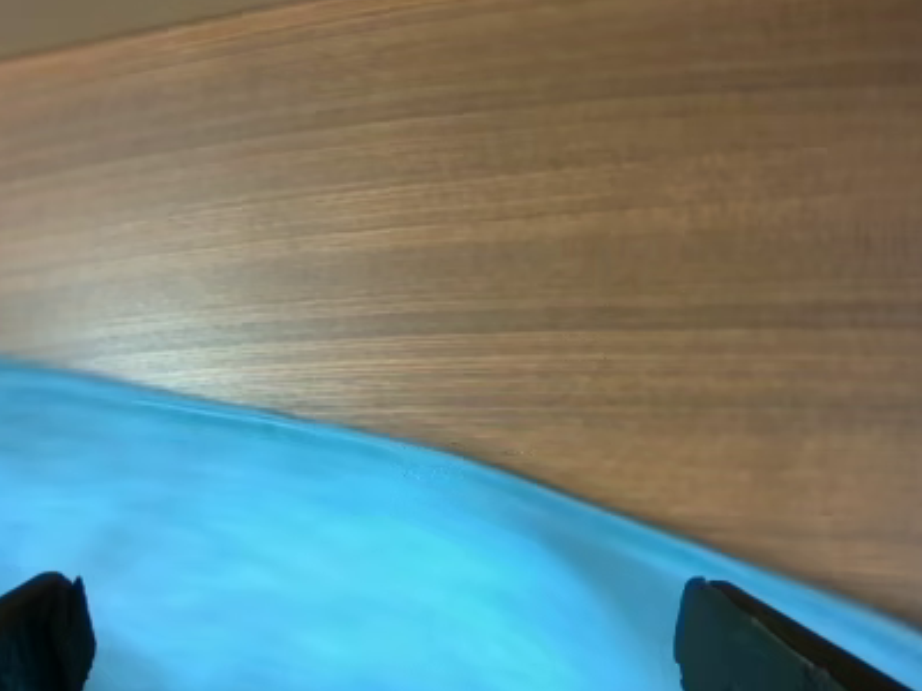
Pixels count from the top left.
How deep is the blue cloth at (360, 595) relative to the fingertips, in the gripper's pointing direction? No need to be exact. 23 cm
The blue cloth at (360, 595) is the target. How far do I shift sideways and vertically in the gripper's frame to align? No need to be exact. 1 cm to the left, 22 cm down
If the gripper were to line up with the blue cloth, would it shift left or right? left
